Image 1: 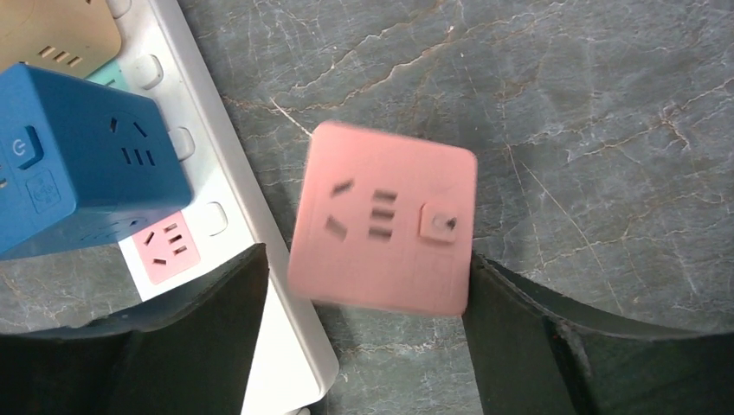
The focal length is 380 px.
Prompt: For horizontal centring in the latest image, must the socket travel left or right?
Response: Right.

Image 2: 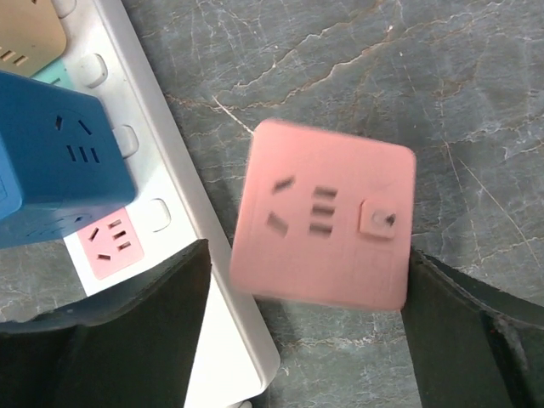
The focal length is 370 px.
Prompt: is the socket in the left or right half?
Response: Left.

